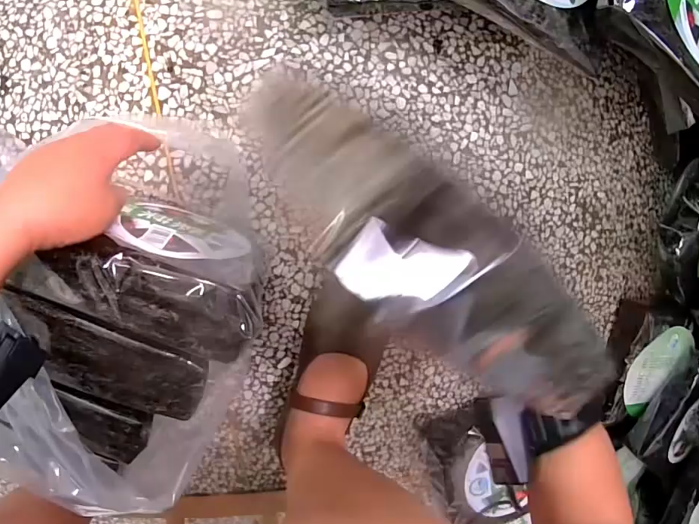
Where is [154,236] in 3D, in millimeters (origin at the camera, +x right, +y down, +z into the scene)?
(-136, -20, 307)

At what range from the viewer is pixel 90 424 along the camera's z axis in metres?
0.305

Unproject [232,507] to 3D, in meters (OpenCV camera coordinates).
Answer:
(-0.154, 0.340, 0.563)

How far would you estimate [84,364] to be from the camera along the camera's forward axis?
0.948ft

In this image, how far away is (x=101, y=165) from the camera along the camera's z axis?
0.244 meters

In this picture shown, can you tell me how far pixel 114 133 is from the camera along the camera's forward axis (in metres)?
0.265

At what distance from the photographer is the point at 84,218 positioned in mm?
229

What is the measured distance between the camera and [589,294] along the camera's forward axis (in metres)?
0.578

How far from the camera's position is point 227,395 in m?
0.523

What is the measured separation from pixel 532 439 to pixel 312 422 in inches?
9.11

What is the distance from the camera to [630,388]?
0.578 metres

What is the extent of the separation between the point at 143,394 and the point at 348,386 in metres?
0.247

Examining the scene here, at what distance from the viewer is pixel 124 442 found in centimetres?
31.2

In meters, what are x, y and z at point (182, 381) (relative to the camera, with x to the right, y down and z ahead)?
(-0.119, 0.085, 0.310)
